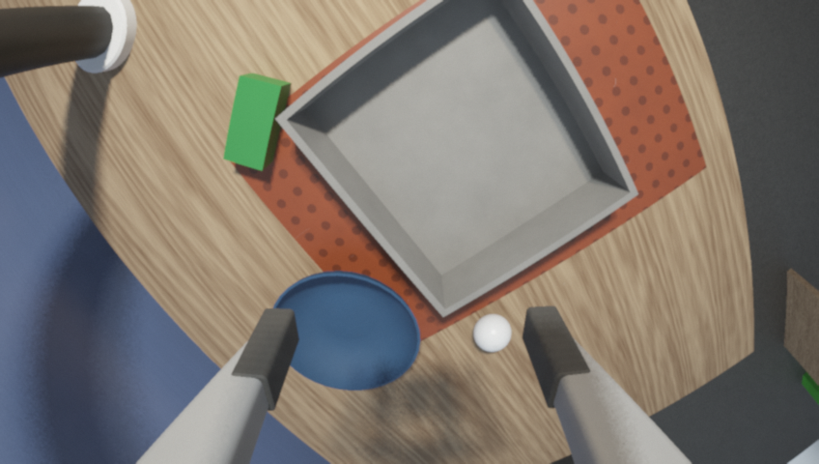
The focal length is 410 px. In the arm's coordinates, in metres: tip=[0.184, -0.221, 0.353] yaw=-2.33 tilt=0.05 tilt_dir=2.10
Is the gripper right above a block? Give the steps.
Block: pixel (255, 120)
Going straight down, the gripper lands at: (413, 127)
Gap right in the picture ~ -0.140 m
Gap up in the picture ~ 0.018 m
Picture right, in the arm's axes = (cos(yaw), sin(yaw)) = (cos(-2.33), sin(-2.33)) = (-0.688, -0.725)
Picture up, in the arm's axes = (-sin(yaw), cos(yaw)) = (0.725, -0.688)
Move = gap right * picture right + gap up * picture up = -0.140 * (-0.688, -0.725) + 0.018 * (0.725, -0.688) = (0.109, 0.089) m
New position = tip + move = (0.184, -0.221) + (0.109, 0.089) = (0.293, -0.132) m
Distance to move = sqrt(0.109**2 + 0.089**2) = 0.141 m
Lined up (within 0.02 m)? 0.141 >= 0.02, so no
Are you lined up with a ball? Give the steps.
Ball: pixel (492, 333)
Going straight down, the gripper lands at: (413, 127)
Gap right in the picture ~ 0.084 m
Gap up in the picture ~ -0.210 m
Picture right, in the arm's axes = (cos(yaw), sin(yaw)) = (cos(-2.33), sin(-2.33)) = (-0.688, -0.725)
Picture up, in the arm's axes = (-sin(yaw), cos(yaw)) = (0.725, -0.688)
Move = gap right * picture right + gap up * picture up = 0.084 * (-0.688, -0.725) + (-0.210) * (0.725, -0.688) = (-0.210, 0.084) m
New position = tip + move = (0.184, -0.221) + (-0.210, 0.084) = (-0.026, -0.137) m
Distance to move = sqrt((-0.210)**2 + 0.084**2) = 0.226 m
Lined up (within 0.02 m)? 0.226 >= 0.02, so no
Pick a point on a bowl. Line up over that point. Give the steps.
Bowl: pixel (351, 331)
Going straight down, the gripper lands at: (413, 127)
Gap right in the picture ~ -0.074 m
Gap up in the picture ~ -0.233 m
Picture right, in the arm's axes = (cos(yaw), sin(yaw)) = (cos(-2.33), sin(-2.33)) = (-0.688, -0.725)
Picture up, in the arm's axes = (-sin(yaw), cos(yaw)) = (0.725, -0.688)
Move = gap right * picture right + gap up * picture up = -0.074 * (-0.688, -0.725) + (-0.233) * (0.725, -0.688) = (-0.118, 0.214) m
New position = tip + move = (0.184, -0.221) + (-0.118, 0.214) = (0.066, -0.007) m
Distance to move = sqrt((-0.118)**2 + 0.214**2) = 0.244 m
Already lined up (within 0.02 m)? 0.244 >= 0.02, so no
